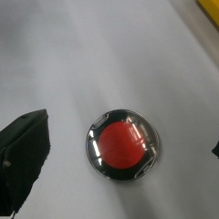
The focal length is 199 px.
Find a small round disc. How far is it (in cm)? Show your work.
Position in the image: (121, 145)
Endpoints: (86, 145), (159, 145)
Apparent span = 159 - 86 = 73 px
True span: about 6.2 cm
Distance from the camera = focal length * true span / apparent span = 199 * 6.2 / 73 = 16.9 cm
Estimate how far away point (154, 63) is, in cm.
20.4
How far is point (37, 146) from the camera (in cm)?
8.1
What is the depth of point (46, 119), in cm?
8.8
